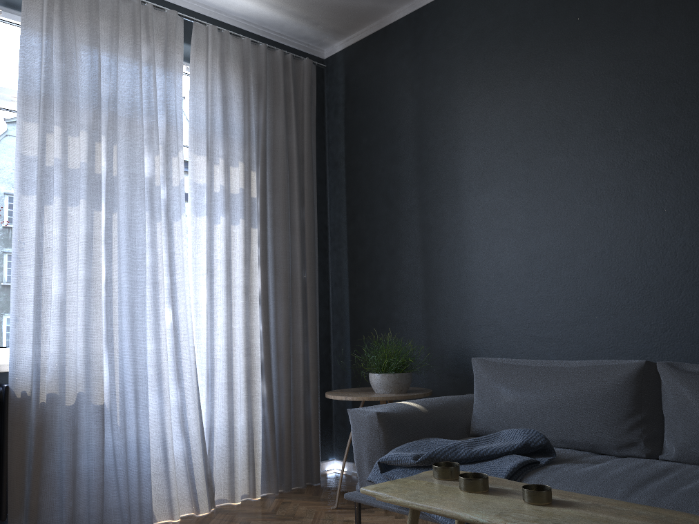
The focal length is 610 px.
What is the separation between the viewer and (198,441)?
3.26 m

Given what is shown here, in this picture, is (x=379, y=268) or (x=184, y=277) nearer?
(x=184, y=277)

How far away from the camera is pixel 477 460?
2388mm

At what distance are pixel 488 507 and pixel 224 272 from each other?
2.51m

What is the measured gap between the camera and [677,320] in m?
2.63

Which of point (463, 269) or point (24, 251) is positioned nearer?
point (24, 251)

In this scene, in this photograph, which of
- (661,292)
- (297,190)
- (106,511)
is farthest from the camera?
(297,190)

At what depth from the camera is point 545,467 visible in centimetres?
226

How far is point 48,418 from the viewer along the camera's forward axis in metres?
2.84

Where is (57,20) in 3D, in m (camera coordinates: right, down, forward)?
(-1.46, -1.21, 3.07)

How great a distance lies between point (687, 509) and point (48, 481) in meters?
2.61

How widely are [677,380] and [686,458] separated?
0.28 meters

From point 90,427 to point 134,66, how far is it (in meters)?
1.88

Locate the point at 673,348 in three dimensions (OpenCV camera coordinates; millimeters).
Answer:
(1395, 375, 2636)

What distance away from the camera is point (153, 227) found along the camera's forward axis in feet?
10.6

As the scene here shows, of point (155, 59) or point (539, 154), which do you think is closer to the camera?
point (539, 154)

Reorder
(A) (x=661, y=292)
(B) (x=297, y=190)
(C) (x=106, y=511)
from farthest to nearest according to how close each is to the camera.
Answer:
(B) (x=297, y=190)
(C) (x=106, y=511)
(A) (x=661, y=292)

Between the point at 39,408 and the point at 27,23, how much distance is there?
183 cm

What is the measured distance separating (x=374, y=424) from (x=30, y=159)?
2024 mm

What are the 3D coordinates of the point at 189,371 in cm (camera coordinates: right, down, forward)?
(-86, 59, 327)

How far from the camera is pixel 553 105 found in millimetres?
3130

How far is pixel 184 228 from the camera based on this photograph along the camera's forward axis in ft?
11.2

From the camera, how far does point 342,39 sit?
435 centimetres
